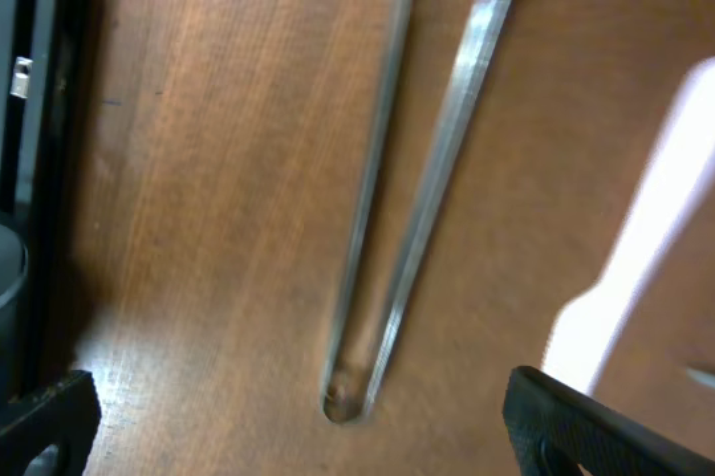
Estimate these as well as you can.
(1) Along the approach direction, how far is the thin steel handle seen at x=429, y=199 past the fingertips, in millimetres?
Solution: Roughly 95 millimetres ahead of the tips.
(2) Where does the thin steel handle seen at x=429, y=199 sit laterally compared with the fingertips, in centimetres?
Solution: Should be 5.2 centimetres right.
